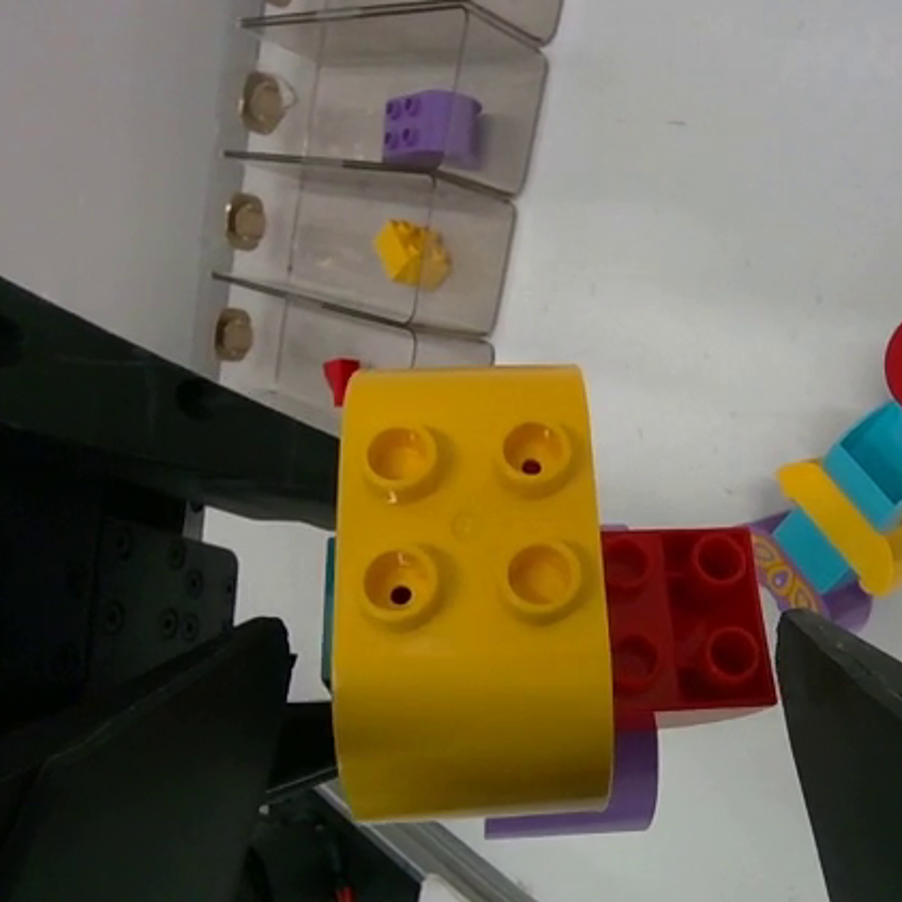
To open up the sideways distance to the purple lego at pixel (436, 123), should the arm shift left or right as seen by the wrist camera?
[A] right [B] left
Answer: [A] right
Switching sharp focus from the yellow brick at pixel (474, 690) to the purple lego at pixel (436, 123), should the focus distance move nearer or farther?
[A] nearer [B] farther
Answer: [B] farther
